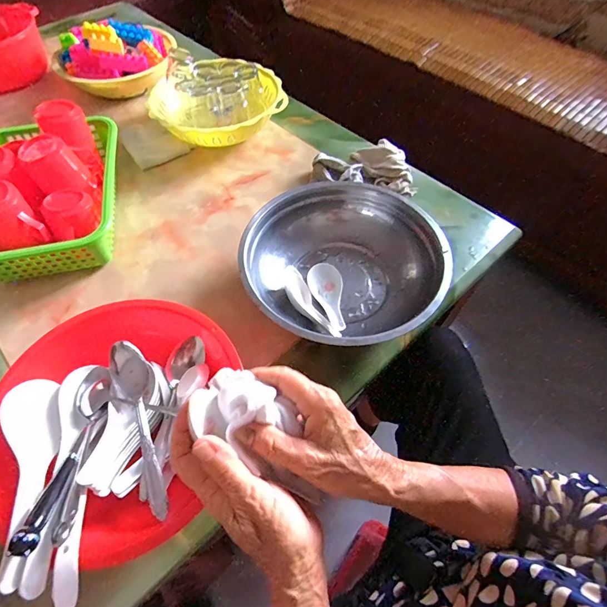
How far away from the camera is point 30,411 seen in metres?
0.35

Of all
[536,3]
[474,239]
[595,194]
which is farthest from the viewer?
[536,3]

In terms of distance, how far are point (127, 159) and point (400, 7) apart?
97.7cm

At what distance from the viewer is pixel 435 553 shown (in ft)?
1.23

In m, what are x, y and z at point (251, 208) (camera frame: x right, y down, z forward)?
(-0.087, -0.157, 0.611)

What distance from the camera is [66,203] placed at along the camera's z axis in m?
0.50

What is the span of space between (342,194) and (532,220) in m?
0.86

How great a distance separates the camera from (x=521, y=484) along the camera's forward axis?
307mm

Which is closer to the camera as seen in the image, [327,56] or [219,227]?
[219,227]

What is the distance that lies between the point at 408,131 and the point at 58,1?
142.9 centimetres

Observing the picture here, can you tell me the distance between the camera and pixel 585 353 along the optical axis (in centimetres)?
59.3

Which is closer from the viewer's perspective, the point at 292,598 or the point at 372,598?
the point at 292,598

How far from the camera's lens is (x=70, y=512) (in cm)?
29.6

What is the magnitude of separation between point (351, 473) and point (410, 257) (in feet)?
1.11

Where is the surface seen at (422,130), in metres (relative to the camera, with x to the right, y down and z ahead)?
(0.375, -0.544, 1.193)

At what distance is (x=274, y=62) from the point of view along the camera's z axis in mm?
1415

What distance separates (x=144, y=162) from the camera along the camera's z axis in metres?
0.66

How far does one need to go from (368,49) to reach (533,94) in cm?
44.8

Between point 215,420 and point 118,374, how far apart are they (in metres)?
0.15

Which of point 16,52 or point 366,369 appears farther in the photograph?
point 16,52

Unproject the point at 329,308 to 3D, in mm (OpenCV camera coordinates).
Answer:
(34, 7, 488)

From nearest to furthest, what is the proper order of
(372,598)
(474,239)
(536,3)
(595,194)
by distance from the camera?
(372,598) < (474,239) < (595,194) < (536,3)

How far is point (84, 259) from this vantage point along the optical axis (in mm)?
506
